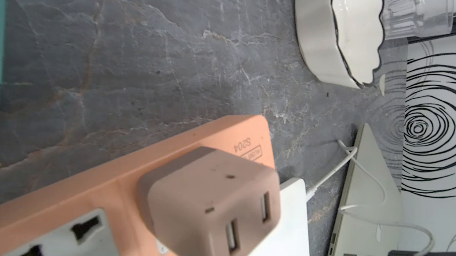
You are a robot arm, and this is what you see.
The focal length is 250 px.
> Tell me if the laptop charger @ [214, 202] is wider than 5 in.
no
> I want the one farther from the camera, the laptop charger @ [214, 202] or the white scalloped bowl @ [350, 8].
the white scalloped bowl
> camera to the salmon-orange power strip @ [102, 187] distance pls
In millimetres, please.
97 mm
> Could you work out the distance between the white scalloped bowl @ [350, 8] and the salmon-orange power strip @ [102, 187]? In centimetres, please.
32.6 cm
